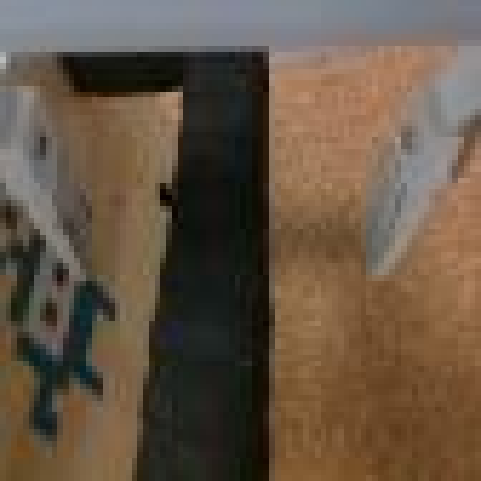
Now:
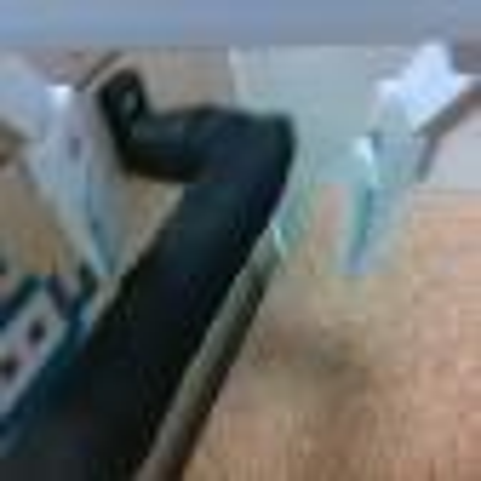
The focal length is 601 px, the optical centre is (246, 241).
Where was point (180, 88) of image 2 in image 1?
out of view
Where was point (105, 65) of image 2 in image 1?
out of view
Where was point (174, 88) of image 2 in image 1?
out of view
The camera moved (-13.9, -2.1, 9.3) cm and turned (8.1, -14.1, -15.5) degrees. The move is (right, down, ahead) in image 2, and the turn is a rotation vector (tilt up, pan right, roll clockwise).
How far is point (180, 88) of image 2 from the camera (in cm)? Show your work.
Match in image 1: out of view, so can't triangulate
Estimated depth ≈ 30.9 cm
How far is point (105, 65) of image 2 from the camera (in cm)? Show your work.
Match in image 1: out of view, so can't triangulate
Estimated depth ≈ 24.5 cm
